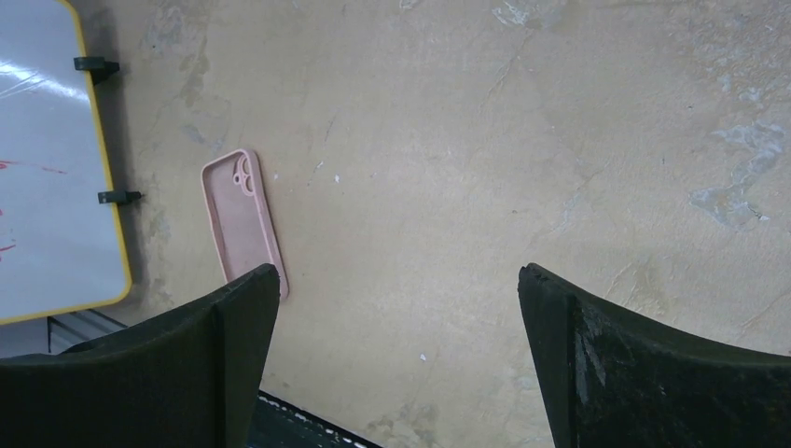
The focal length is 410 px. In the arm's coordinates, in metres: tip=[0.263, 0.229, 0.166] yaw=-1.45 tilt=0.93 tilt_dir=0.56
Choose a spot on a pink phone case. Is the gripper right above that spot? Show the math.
Pink phone case: at (240, 219)
Spot straight below the gripper: (510, 236)
Offset right in the image ≈ -0.271 m
Offset up in the image ≈ 0.005 m
Image right, in the arm's axes = (cos(yaw), sin(yaw)) = (cos(-1.45), sin(-1.45)) = (0.121, -0.993)
Image up, in the arm's axes = (-sin(yaw), cos(yaw)) = (0.993, 0.121)
Move = offset right × image right + offset up × image up = -0.271 × (0.121, -0.993) + 0.005 × (0.993, 0.121) = (-0.028, 0.270) m
Goal = tip + move = (0.263, 0.229) + (-0.028, 0.270) = (0.235, 0.499) m
Length of the move = √((-0.028)² + 0.270²) = 0.271 m
Lined up (within 0.02 m)? 0.271 ≥ 0.02, so no
